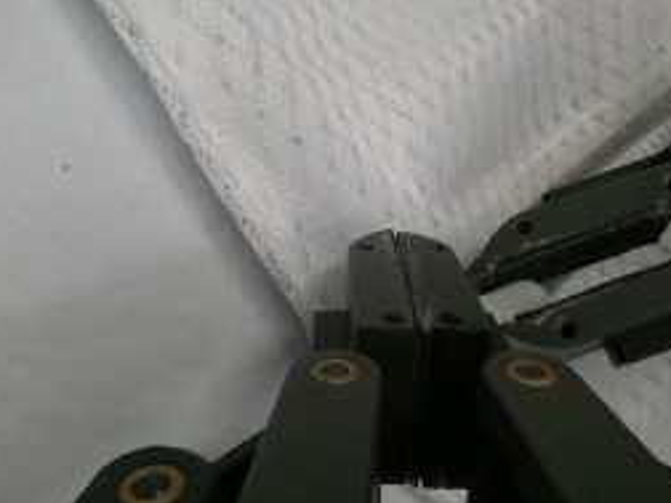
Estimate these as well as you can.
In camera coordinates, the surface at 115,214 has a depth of 3.6in.
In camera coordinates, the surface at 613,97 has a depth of 6.3in.
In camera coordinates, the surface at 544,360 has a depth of 2.8in.
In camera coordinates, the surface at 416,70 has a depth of 5.2in.
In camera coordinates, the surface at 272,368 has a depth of 4.0in.
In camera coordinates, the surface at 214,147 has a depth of 4.0in.
